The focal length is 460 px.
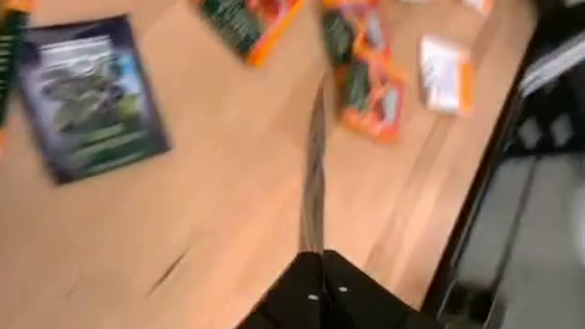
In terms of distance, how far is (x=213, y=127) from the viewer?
27.6 centimetres

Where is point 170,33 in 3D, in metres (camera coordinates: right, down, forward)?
(-0.070, -0.075, 0.260)

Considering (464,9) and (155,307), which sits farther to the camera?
(464,9)

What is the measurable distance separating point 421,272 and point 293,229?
0.539 ft

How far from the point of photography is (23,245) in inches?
7.94

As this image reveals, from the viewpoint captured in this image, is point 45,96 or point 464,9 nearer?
point 45,96

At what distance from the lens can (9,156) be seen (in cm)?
20.0

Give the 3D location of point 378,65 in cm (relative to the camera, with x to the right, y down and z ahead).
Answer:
(7.0, -8.1, 38.0)

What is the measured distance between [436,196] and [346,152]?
0.133 m

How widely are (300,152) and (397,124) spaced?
11.8 centimetres

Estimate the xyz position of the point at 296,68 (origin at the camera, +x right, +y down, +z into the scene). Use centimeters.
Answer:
(0.2, -6.7, 32.5)

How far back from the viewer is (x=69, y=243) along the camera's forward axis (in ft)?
0.707

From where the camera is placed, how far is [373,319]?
0.224ft

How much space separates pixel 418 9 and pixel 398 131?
0.399 ft

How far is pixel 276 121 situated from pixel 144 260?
127 millimetres

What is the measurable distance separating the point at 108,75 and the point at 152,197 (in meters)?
0.068

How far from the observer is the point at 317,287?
3.14 inches

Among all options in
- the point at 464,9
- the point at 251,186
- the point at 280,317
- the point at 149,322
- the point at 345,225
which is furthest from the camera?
the point at 464,9

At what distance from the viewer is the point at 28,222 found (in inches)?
8.02

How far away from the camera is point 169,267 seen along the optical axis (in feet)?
0.820

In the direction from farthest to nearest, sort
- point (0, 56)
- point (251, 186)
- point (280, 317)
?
1. point (251, 186)
2. point (0, 56)
3. point (280, 317)

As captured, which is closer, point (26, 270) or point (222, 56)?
point (26, 270)

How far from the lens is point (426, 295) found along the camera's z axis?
1.381 feet
